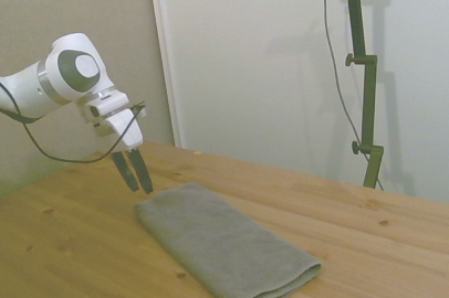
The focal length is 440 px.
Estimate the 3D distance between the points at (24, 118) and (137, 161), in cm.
22.7
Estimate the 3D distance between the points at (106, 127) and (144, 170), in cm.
11.6
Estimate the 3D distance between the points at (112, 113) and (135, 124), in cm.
4.9
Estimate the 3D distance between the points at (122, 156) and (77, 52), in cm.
26.4
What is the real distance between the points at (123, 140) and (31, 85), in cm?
19.2
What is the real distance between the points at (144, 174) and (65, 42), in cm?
30.1
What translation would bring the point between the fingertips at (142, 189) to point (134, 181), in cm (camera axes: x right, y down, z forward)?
-2.1, -0.8, 3.6
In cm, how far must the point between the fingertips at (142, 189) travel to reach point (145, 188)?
5.0
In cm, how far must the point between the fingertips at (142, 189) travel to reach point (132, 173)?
5.2
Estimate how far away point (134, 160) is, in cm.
85.2
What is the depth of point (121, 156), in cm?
94.3
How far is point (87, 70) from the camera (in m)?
0.80
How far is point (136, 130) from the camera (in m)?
0.82
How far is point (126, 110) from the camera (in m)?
0.83
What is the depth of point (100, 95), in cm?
86.0
